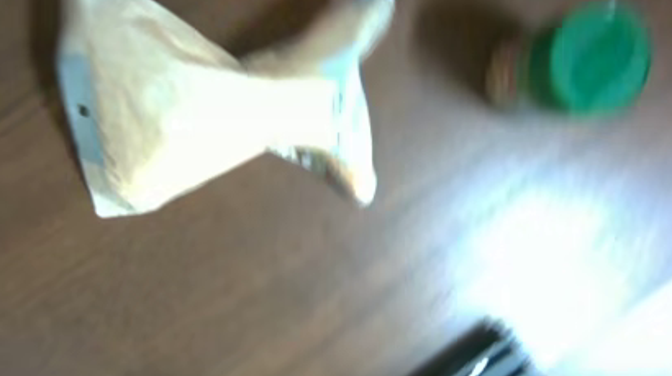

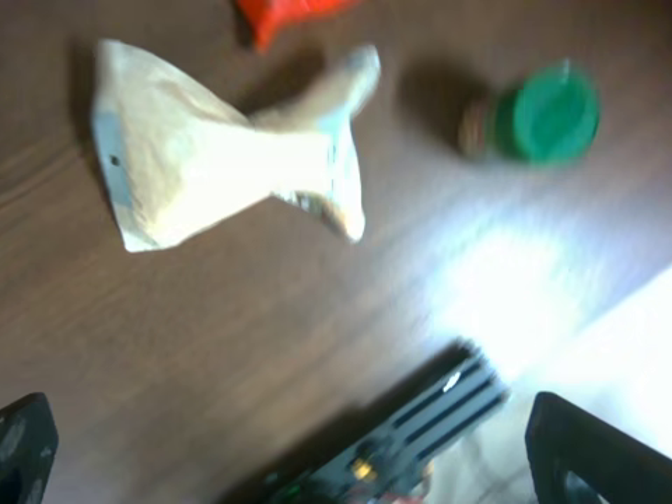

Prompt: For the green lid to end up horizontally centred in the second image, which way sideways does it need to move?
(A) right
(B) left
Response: (B)

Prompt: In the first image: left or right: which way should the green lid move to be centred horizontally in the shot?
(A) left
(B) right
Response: (A)

